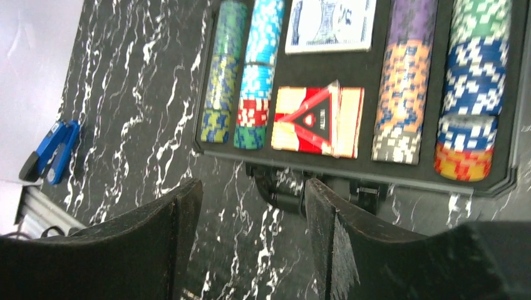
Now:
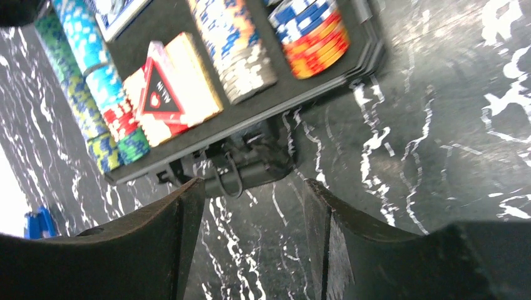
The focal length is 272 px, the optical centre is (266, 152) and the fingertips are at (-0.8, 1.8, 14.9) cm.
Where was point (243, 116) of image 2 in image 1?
[371, 170]
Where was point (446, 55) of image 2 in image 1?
out of view
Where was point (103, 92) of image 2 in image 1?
[256, 83]
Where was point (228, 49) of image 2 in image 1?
[402, 125]
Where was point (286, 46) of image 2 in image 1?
[445, 149]
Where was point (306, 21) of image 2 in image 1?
[473, 143]
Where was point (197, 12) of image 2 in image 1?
[394, 87]
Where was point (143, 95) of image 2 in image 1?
[301, 110]
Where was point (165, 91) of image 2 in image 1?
[324, 119]
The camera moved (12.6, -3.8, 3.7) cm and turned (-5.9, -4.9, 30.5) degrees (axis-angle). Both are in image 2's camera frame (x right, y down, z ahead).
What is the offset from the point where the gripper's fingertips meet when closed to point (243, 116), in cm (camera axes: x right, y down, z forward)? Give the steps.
In image 1: (371, 170)
Lens distortion: small
Corrected for the turn = (371, 170) rotated by (5.9, 4.9, -30.5) degrees = (386, 79)
Parallax in x = 386 − 243 = 143 px
Pixels from centre = 386 − 266 = 120 px
Depth = (focal length × move right − pixels from centre × move ahead) / parallax = (272 × 12.6 − 120 × 3.7) / 143 = (3427.2 − 444) / 143 = 2983.2 / 143 = 20.9 cm
Right of the camera = (x − centre x) × depth / focal length = (243 − 266) × 20.9 / 272 = -1.8 cm
Down from the camera = (y − centre y) × depth / focal length = (116 − 152) × 20.9 / 272 = -2.8 cm
Offset = (right, down, depth) − fingertips = (-1.8, -2.8, 20.9) − (-0.8, 1.8, 14.9) = (-1.0, -4.6, 6.0) cm
Between the fingers? no
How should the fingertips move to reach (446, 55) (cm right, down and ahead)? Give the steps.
In image 1: out of view, so can't triangulate
Depth ≈ 17.9 cm
Right of the camera ≈ 12.0 cm
Down from the camera ≈ -6.5 cm
Offset = (right, down, depth) − fingertips = (12.0, -6.5, 17.9) − (-0.8, 1.8, 14.9) = (12.8, -8.3, 3.0) cm
Between the fingers? no
